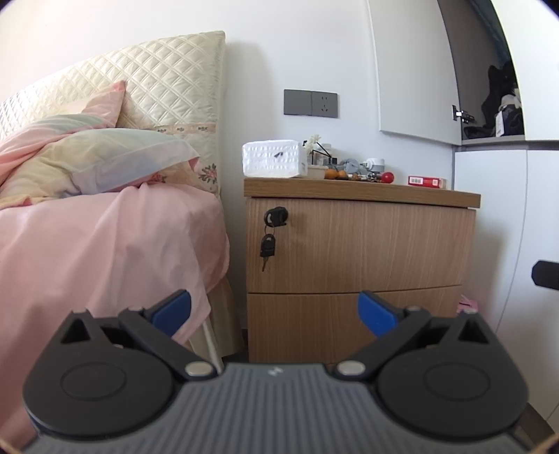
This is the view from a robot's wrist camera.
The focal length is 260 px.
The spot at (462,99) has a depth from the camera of 0.685 m.
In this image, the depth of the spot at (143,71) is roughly 0.556 m.
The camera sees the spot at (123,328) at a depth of 0.076 m.
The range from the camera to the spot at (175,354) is 0.064 m.
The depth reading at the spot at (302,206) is 0.348 m.
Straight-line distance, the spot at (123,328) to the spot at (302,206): 0.294 m.
